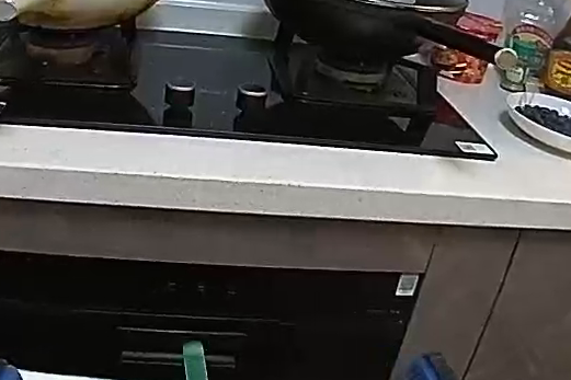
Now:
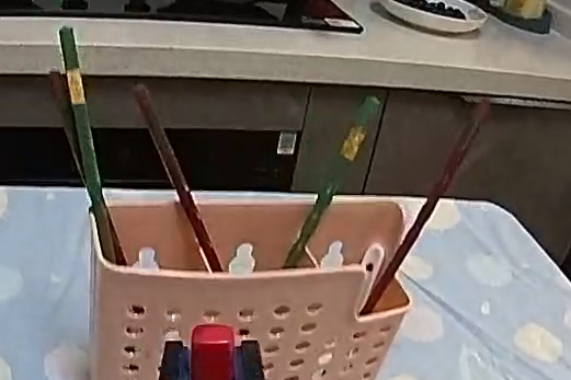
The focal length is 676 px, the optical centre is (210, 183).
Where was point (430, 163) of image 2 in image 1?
[555, 303]
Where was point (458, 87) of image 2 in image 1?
out of view
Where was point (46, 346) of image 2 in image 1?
out of view
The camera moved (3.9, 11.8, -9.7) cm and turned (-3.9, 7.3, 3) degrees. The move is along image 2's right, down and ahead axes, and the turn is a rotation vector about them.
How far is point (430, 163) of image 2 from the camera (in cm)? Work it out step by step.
Same point in image 1: (555, 303)
Lens distortion: too large to triangulate
Estimated depth ~ 101.4 cm
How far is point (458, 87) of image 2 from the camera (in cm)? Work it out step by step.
Same point in image 1: out of view, so can't triangulate
Estimated depth ~ 93.5 cm
